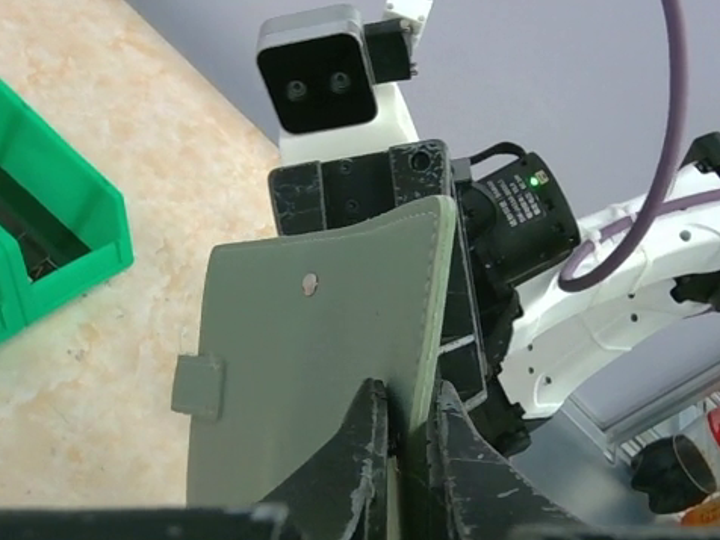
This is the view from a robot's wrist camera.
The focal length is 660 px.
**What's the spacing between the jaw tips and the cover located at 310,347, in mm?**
31 mm in a straight line.

